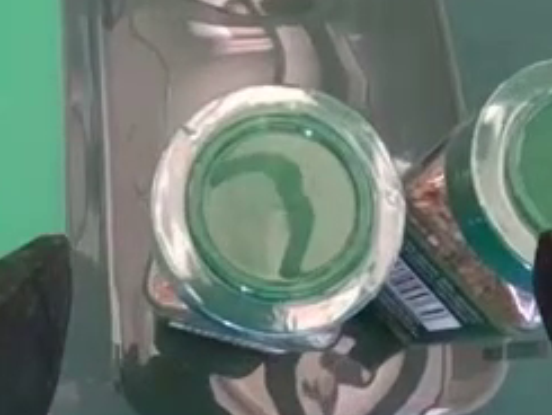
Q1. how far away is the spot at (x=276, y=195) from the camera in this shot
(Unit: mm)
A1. About 129 millimetres.

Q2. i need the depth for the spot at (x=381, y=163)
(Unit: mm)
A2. Roughly 132 millimetres from the viewpoint.

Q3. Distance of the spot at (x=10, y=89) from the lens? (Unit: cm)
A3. It's about 24.2 centimetres away.

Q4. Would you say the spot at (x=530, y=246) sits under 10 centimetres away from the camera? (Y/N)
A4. N.

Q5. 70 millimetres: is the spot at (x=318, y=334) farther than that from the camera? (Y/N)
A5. Y.

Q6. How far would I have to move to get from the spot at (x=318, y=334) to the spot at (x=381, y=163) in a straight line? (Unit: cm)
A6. Estimated: 3.2 centimetres.

